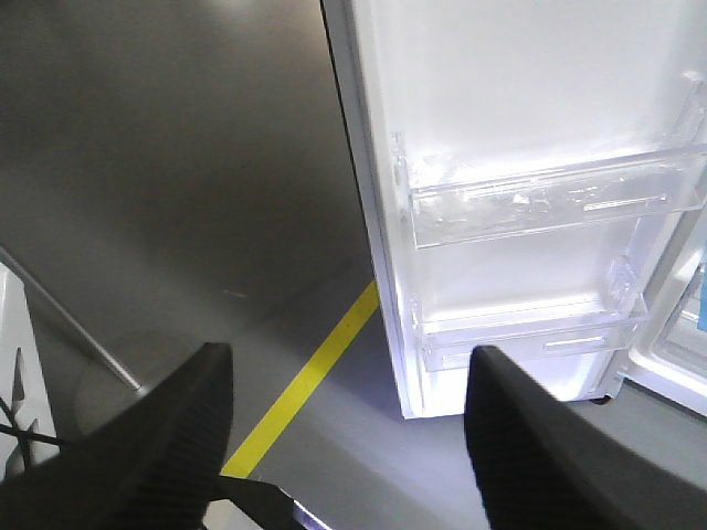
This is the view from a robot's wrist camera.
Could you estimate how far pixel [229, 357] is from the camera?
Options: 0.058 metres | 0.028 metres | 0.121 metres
0.121 metres
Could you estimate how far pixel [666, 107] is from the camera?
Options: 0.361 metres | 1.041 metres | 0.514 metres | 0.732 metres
0.514 metres
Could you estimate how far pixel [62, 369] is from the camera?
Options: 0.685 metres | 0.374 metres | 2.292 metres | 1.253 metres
1.253 metres
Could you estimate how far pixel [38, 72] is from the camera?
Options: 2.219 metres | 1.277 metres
2.219 metres
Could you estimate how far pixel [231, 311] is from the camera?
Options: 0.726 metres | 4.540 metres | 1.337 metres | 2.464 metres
1.337 metres
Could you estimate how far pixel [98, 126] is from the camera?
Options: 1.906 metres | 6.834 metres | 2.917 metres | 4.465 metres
1.906 metres
